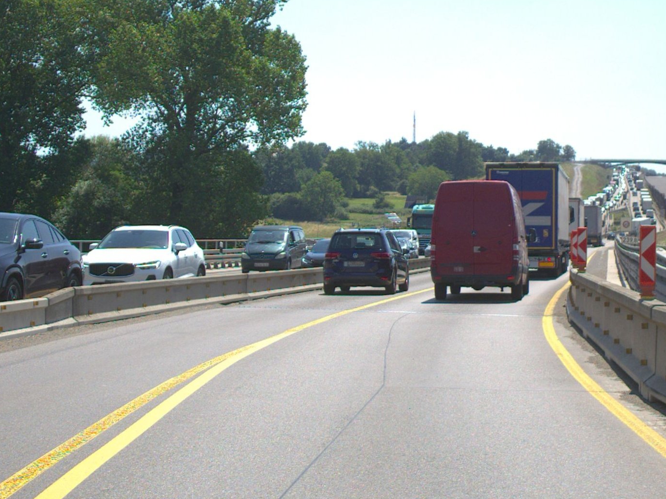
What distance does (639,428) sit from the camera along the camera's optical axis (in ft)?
40.9

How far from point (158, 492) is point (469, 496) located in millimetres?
1716

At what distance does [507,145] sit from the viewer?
191ft

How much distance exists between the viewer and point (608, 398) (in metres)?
14.7

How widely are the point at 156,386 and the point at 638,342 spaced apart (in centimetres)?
527

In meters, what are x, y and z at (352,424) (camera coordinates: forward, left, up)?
(12.43, -0.15, -1.31)

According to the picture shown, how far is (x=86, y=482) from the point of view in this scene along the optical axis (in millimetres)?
9609

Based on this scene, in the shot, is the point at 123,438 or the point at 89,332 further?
the point at 89,332

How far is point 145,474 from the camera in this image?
32.5ft

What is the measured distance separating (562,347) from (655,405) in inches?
259

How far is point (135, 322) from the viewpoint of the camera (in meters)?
25.5

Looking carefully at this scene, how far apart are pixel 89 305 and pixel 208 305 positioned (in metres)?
6.59

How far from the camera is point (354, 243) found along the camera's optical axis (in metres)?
39.8

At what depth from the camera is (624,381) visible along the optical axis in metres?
16.3

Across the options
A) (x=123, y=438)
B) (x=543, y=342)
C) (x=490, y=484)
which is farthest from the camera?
(x=543, y=342)

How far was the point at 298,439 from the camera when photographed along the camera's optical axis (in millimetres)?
11613

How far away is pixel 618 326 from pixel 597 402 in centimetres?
606

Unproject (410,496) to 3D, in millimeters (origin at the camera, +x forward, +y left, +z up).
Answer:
(9084, -426, -1350)

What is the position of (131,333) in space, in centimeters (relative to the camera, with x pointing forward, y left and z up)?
(2332, 284, -117)

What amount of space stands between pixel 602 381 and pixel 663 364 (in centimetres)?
156

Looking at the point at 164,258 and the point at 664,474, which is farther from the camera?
the point at 164,258

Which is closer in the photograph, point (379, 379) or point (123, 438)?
point (123, 438)

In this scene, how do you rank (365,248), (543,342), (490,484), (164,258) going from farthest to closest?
(365,248)
(164,258)
(543,342)
(490,484)
